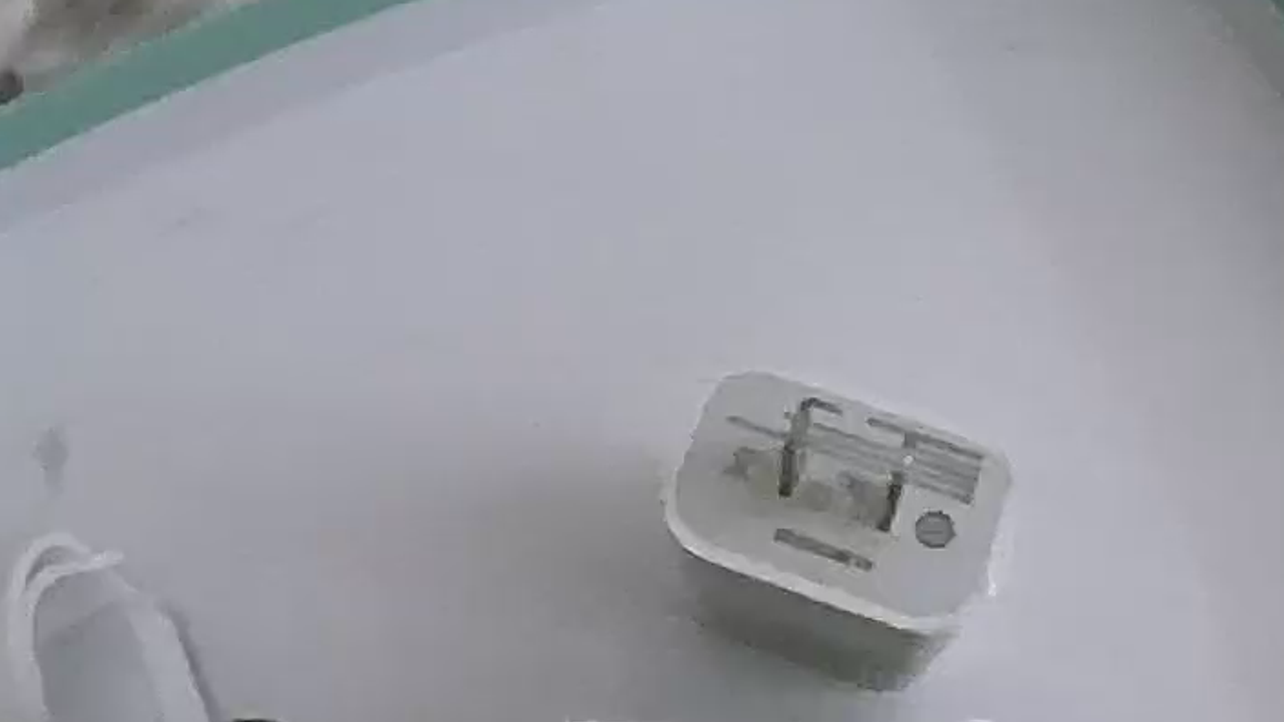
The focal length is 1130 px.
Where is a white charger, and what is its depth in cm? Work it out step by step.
Position in the image: (838, 527)
Opposite edges: (676, 474), (989, 588)
Apparent size = sqrt((989 - 676)**2 + (588 - 474)**2) = 333 px
Actual size ~ 4.0 cm
Distance = focal length * actual size / apparent size = 1130 * 4.0 / 333 = 13.6 cm
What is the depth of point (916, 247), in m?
0.190
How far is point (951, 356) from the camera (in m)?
0.181
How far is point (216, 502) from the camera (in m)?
0.192
